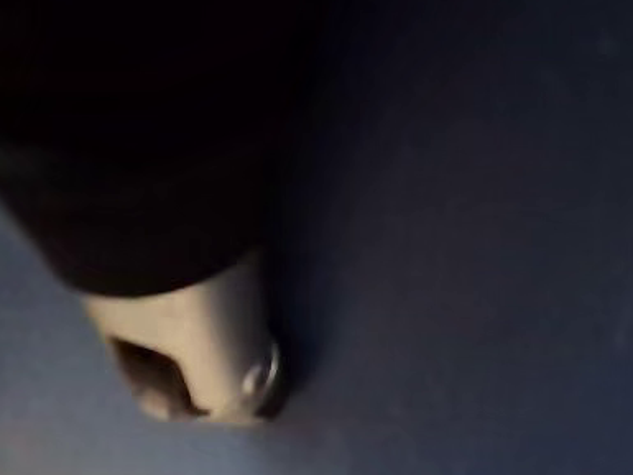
### Of the two, the point at (479,198) and the point at (304,393), which is closest to the camera? Use a full sentence.
When the point at (479,198) and the point at (304,393) are compared by distance to the camera, the closer is the point at (479,198).

### distance from camera to the point at (413,45)? [cm] Use a full sentence.
From the lens, the point at (413,45) is about 7.9cm away.

### how far away is the point at (183,406) from the camera in this shot
[cm] Use a full sentence.
The point at (183,406) sits 9.8cm from the camera.

### Estimate, in the real 3D scene, the distance from the point at (114,304) to the point at (614,360). [cm] Use a full sentence.
The distance of the point at (114,304) from the point at (614,360) is about 8.4cm.

### Can you estimate how far the point at (183,406) is from the point at (581,36)? [cm] Use a full sentence.
The point at (183,406) lies at a distance from the point at (581,36) of about 8.9cm.

